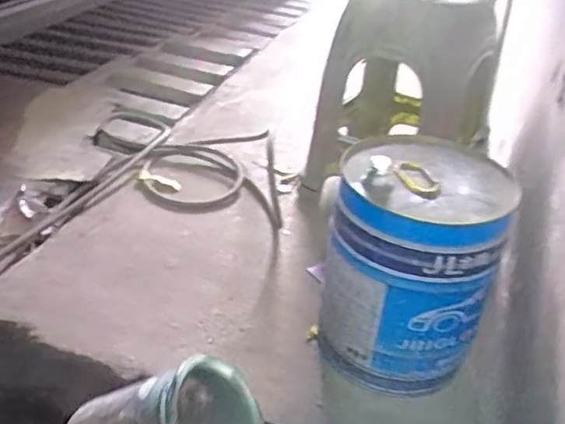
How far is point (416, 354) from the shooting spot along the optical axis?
88.2 centimetres

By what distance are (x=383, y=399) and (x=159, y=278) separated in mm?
516

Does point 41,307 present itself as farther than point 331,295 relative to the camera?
Yes

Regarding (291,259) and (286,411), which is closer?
(286,411)

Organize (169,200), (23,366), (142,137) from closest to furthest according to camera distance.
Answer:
(23,366)
(169,200)
(142,137)

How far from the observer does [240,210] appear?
137.7cm

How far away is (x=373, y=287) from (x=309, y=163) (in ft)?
2.306

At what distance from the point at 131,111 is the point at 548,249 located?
1.446m

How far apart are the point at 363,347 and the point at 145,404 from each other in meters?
0.597

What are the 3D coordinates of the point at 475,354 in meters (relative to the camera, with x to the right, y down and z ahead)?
(0.355, 0.261, 1.033)

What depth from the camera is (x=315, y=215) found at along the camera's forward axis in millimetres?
1375

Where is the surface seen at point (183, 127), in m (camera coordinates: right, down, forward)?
(-0.319, -0.272, 1.805)

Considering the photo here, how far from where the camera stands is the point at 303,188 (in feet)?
4.780

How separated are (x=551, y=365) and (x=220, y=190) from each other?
0.938 meters

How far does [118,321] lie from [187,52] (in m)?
1.463

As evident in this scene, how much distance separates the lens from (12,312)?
41.19 inches

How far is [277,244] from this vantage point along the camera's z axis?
1.278 metres

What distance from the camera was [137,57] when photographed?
229.4 centimetres

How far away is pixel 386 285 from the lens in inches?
32.13

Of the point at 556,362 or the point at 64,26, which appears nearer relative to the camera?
the point at 556,362

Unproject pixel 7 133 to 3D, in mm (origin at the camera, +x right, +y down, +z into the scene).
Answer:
(-724, -206, 1476)

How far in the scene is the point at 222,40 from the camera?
8.942ft

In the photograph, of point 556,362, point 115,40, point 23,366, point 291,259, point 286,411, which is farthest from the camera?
point 115,40
